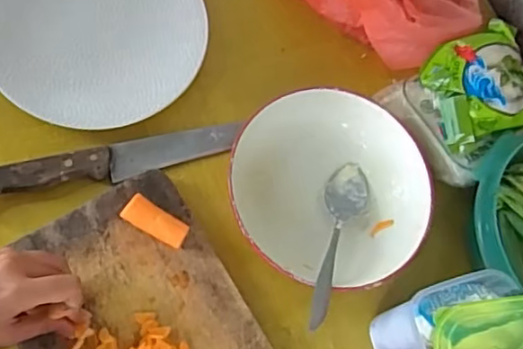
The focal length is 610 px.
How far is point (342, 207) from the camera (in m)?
0.50
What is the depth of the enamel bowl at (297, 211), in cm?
53.8
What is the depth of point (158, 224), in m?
0.49
